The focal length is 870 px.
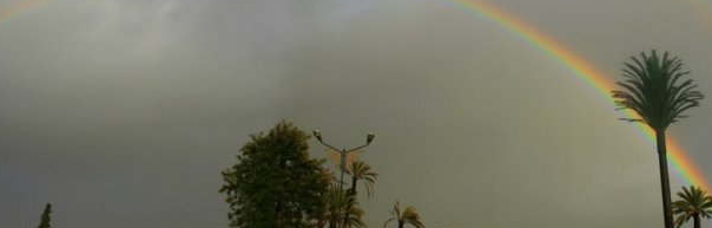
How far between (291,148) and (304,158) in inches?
49.7

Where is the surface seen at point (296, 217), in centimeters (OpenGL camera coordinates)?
(-422, -728, -6091)

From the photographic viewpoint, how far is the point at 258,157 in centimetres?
6090

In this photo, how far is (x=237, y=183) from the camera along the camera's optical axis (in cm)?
6279

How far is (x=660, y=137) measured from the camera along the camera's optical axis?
7424cm

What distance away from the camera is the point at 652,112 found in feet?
244

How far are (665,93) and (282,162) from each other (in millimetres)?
33249

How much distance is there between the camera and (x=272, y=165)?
2377 inches

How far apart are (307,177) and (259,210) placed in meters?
4.45

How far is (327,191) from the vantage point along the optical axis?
63700mm

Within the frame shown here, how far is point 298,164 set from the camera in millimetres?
62021

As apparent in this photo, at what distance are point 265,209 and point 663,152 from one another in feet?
113

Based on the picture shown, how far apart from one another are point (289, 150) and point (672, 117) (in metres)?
33.2

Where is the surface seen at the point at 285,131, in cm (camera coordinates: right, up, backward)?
(-502, -127, -6160)

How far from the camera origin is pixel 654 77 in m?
74.6

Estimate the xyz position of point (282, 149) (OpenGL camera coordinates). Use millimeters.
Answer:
(-5223, -2504, -60980)

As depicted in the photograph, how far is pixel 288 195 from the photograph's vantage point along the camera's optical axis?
59.9 meters
